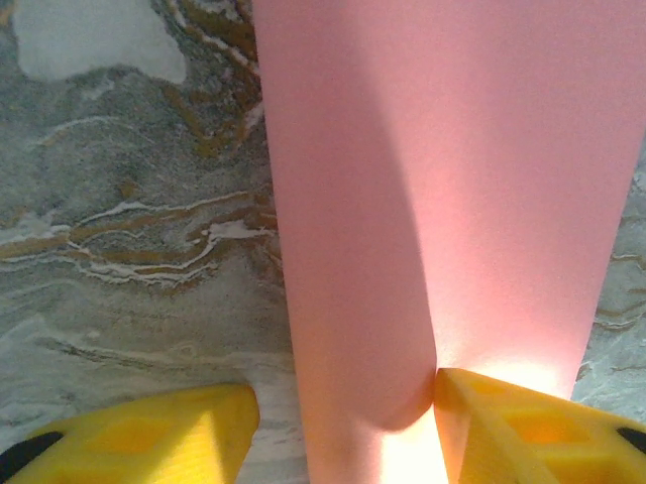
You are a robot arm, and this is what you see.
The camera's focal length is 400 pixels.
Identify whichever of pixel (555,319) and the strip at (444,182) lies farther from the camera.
Pixel (555,319) is deeper.
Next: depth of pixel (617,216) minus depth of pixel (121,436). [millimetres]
Around 32 mm, I think.
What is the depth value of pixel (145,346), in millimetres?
76 mm or so.
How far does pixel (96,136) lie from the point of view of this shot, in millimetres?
Close to 60 mm.
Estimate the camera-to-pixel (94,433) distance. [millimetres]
The camera is 65 mm from pixel (94,433).
